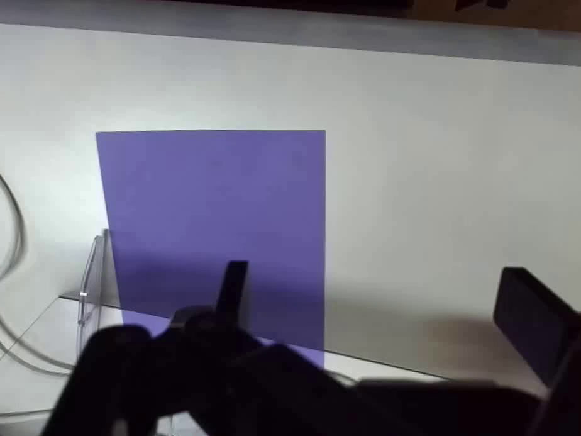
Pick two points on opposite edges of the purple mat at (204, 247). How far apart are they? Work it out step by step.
Actual span ≈ 26.1 cm
Edges: (109, 247), (324, 247)
Span in pixels = 324 − 109 = 215 px
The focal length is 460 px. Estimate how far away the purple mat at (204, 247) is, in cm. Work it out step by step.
Depth = focal length × actual span / span in pixels = 460 × 26.1 / 215 = 55.8 cm
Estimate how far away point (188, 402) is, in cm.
11.6
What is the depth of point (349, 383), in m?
0.626
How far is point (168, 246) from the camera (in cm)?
56.0
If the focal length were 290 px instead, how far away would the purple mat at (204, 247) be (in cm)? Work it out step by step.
Depth = focal length × actual span / span in pixels = 290 × 26.1 / 215 = 35.2 cm
